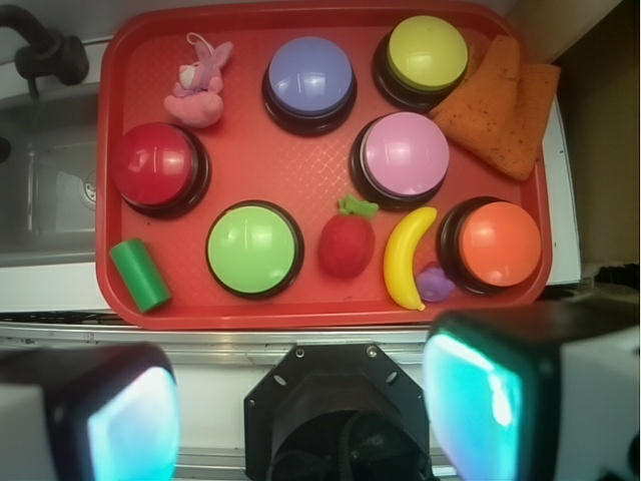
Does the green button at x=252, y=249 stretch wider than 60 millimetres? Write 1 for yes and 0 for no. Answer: 1
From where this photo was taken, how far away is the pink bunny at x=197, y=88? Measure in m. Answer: about 0.286 metres
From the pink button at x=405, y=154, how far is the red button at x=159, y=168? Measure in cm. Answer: about 20.9 centimetres
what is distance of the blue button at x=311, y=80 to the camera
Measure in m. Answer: about 0.275 metres
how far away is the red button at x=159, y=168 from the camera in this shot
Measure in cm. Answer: about 27.6 centimetres
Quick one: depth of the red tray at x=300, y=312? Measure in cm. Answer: about 29.2 centimetres
